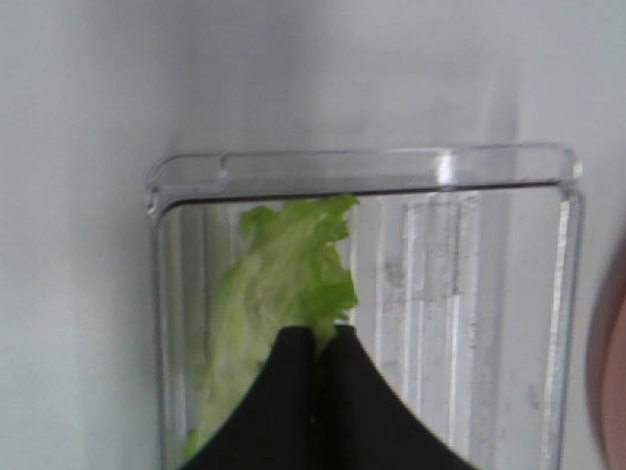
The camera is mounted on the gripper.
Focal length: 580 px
Is the tray at pixel (407, 168) nearer to the camera than point (563, 404), or the other way round?
tray at pixel (407, 168)
For point (451, 231) and point (202, 9), how much farther from the camera is the first? (Unit: mm) Number only.
40
Looking at this photo, what's the depth of point (239, 156)? (Unit: mm) Number only.
207
how about point (333, 404), is it farther than 200 millimeters from the camera
(Y/N)
N.
Range to point (252, 419)? (Unit: mm) Number only.
83
